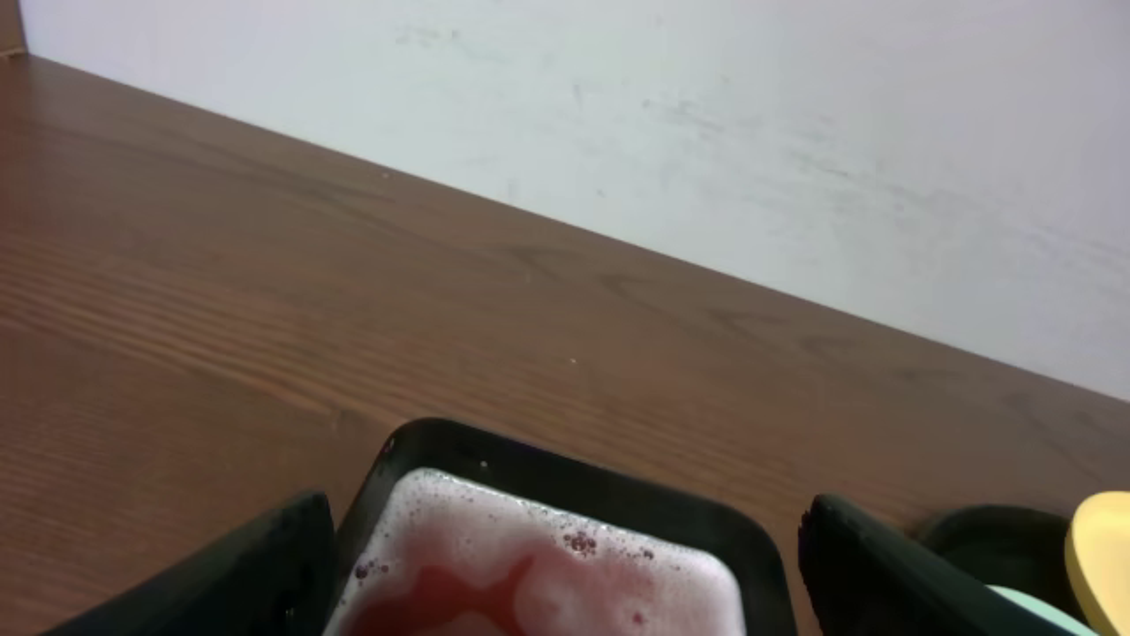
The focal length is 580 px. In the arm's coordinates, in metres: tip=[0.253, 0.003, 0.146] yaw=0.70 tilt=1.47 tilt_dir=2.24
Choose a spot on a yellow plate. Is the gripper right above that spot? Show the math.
Yellow plate: at (1097, 550)
Going straight down, the gripper lands: below the image
Error right in the image: about 0.379 m
Error up in the image: about 0.157 m
Image right, in the arm's axes = (cos(yaw), sin(yaw)) = (cos(0.70), sin(0.70)) = (0.765, 0.644)
Image up, in the arm's axes = (-sin(yaw), cos(yaw)) = (-0.644, 0.765)
Move = error right * image right + error up * image up = 0.379 * (0.765, 0.644) + 0.157 * (-0.644, 0.765) = (0.189, 0.364) m
New position = tip + move = (0.253, 0.003) + (0.189, 0.364) = (0.442, 0.367) m
Length of the move = sqrt(0.189^2 + 0.364^2) = 0.410 m
Lined up (within 0.02 m)? 0.410 >= 0.02, so no
